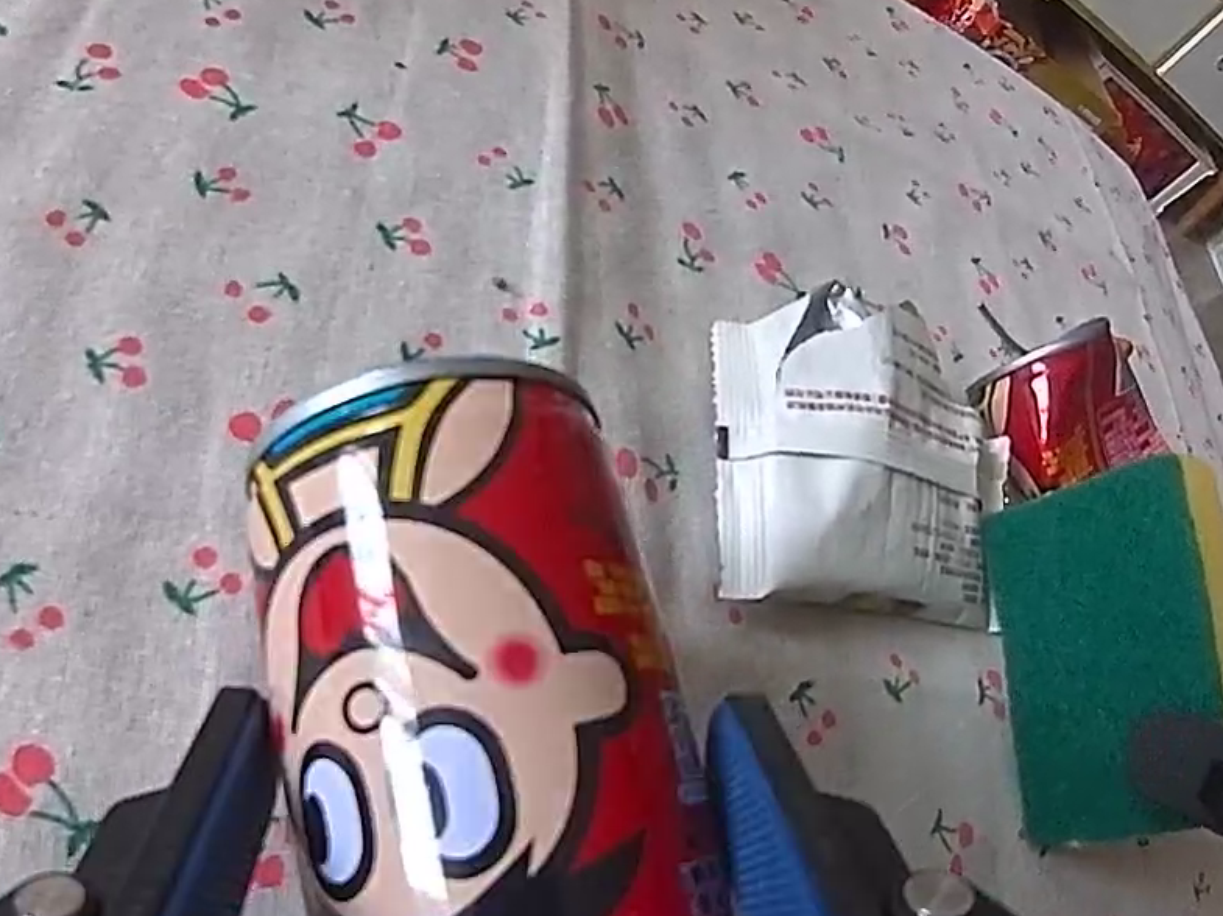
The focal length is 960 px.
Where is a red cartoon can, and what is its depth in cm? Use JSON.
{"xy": [482, 723], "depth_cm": 9.6}
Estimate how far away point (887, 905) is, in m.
0.08
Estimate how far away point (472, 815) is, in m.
0.09
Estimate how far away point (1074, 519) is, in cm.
19.9
